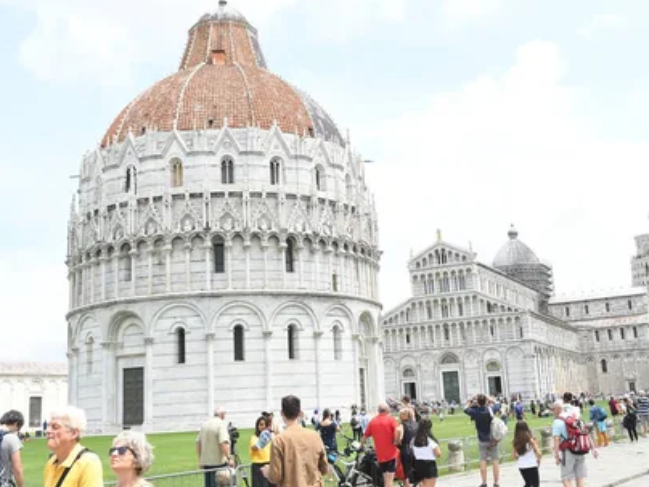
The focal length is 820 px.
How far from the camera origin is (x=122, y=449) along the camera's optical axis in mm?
5713

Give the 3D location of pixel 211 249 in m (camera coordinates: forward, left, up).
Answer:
(46.47, 6.33, -0.35)

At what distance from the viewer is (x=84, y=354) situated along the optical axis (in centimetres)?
4953

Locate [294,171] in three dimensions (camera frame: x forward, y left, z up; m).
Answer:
(48.84, 1.76, 4.29)

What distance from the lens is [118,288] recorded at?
47.5 meters

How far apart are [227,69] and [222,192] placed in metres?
10.3

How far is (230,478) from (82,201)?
41.0 meters

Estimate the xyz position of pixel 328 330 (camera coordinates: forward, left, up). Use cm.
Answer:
(4808, -24, -505)

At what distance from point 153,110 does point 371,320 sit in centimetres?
1882

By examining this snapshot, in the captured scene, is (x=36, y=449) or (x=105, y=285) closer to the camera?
(x=36, y=449)

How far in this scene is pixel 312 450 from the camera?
8.15 meters

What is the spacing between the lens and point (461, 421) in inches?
1884

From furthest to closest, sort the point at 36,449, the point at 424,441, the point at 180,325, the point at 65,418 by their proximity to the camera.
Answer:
the point at 180,325 → the point at 36,449 → the point at 424,441 → the point at 65,418

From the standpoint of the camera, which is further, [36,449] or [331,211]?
[331,211]

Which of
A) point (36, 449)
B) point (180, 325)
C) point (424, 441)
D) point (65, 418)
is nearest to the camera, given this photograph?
point (65, 418)

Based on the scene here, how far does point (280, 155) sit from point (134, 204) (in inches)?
349

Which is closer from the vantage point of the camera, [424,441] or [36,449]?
[424,441]

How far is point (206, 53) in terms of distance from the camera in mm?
56173

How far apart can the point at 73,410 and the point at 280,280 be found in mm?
40855

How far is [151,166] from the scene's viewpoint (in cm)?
4808

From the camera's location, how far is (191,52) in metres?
57.2

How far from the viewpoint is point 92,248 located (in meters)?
49.0

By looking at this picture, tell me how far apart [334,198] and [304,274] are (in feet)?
17.8
